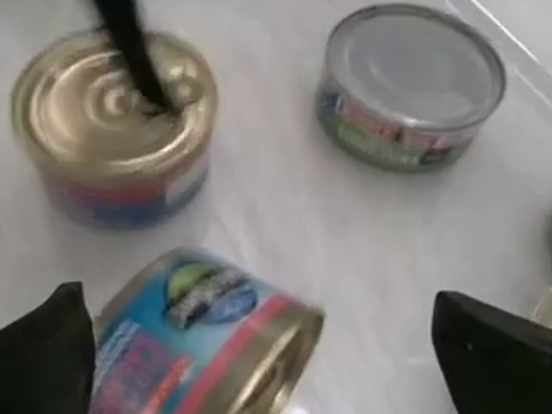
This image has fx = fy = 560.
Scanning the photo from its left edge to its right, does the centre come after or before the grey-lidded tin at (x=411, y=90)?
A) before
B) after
A
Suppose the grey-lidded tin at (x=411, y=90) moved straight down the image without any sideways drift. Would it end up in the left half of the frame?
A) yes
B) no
B
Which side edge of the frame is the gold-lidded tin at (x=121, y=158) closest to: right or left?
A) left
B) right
A
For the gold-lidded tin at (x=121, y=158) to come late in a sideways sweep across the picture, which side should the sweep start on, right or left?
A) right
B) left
A
